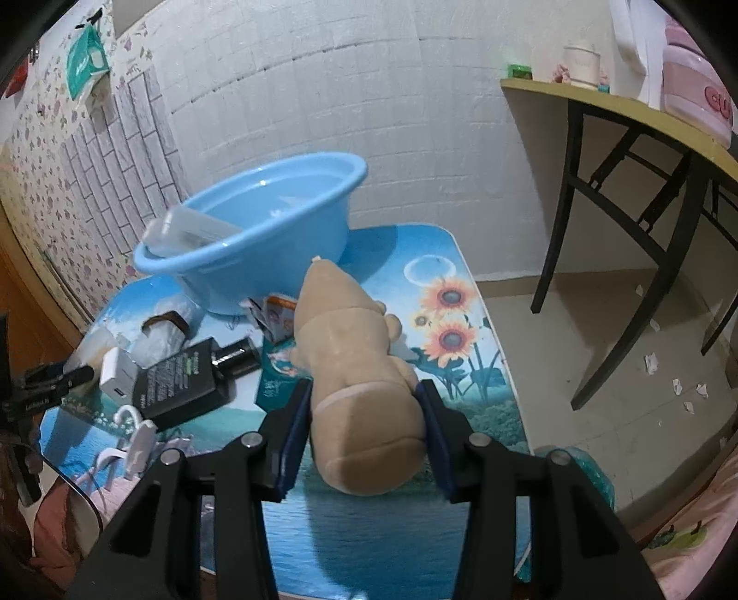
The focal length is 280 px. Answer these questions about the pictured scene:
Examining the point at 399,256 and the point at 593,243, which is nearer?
the point at 399,256

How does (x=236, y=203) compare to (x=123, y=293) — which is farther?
(x=123, y=293)

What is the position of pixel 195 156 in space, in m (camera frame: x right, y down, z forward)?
(-0.482, -0.438, 0.607)

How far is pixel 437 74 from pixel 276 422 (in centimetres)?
73.4

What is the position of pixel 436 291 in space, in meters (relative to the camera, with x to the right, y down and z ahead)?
(0.060, -0.017, 0.237)

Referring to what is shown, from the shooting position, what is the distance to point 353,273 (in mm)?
275

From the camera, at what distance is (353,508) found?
123 millimetres

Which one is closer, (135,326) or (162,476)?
(162,476)

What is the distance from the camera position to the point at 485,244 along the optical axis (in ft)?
2.668

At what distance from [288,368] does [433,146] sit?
659 millimetres

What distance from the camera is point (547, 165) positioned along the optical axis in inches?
23.75

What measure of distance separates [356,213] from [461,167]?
1.042ft

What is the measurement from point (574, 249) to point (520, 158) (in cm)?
42.4

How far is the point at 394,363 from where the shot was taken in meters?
0.117

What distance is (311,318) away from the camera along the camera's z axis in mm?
130

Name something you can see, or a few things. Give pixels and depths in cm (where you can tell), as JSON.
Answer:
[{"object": "tan plush toy", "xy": [354, 373], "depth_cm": 10.4}, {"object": "white hook", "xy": [138, 439], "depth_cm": 13.5}, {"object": "clear box", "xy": [185, 231]}, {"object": "black bottle", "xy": [185, 383], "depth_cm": 17.2}, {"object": "yellow side table", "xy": [646, 119]}]

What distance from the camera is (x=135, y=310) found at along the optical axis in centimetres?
31.3

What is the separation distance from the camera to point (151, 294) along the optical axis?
0.336 meters
